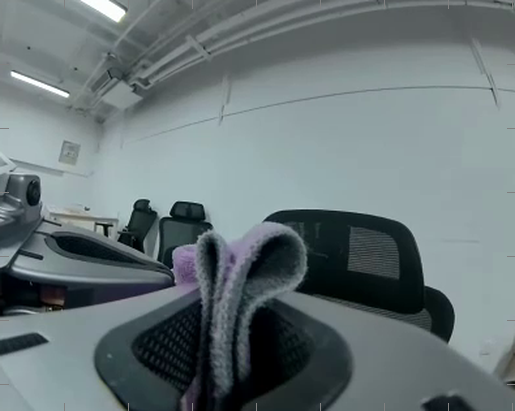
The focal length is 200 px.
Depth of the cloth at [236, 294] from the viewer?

It's roughly 0.07 metres from the lens.

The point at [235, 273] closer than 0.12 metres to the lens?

Yep

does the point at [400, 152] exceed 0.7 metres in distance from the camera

Yep

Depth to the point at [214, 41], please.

About 1.54 metres.

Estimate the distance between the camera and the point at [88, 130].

3.49 metres, roughly.

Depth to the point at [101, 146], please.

It's about 3.63 metres away.

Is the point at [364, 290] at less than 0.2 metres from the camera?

Nope

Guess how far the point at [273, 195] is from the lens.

Its depth is about 1.57 metres.

